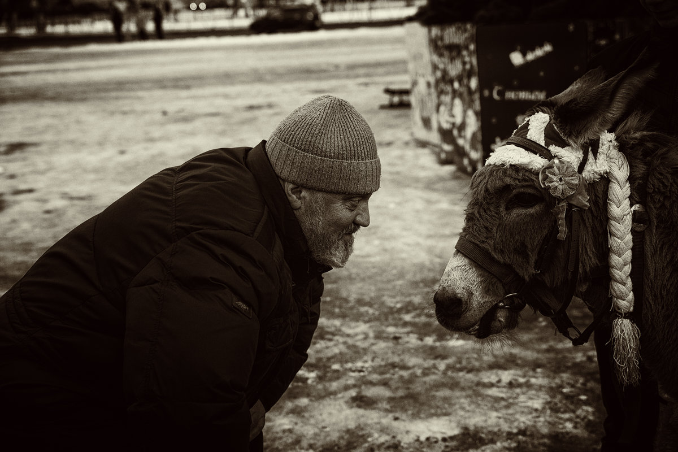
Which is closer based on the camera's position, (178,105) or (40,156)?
(40,156)

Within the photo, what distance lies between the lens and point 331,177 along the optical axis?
2.31 metres

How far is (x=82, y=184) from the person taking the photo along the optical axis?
8617 mm

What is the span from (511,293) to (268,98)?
12669 mm

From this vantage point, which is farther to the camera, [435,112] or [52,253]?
[435,112]

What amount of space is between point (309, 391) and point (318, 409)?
22cm

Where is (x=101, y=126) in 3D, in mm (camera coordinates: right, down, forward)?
(-4353, -1821, 12453)

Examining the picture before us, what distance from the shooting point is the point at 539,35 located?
247 inches

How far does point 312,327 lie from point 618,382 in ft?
4.00

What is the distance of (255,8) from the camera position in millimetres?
48719

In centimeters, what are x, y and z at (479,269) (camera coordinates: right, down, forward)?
(50, 15, 239)

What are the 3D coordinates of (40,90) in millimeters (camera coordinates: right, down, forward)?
(-7843, -3576, 17844)

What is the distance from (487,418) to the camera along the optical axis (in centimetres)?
367

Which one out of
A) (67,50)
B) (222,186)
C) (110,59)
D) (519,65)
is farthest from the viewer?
(67,50)

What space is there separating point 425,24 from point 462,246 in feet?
23.3

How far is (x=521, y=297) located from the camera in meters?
2.40

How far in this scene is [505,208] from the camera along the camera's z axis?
2326mm

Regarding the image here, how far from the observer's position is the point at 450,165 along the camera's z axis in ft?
29.2

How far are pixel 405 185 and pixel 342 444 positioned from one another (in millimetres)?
4986

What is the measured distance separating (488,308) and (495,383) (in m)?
1.77

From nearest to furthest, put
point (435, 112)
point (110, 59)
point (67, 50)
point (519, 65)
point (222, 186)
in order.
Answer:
point (222, 186) → point (519, 65) → point (435, 112) → point (110, 59) → point (67, 50)

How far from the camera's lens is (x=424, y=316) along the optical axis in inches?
194

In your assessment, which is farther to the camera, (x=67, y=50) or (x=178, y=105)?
(x=67, y=50)
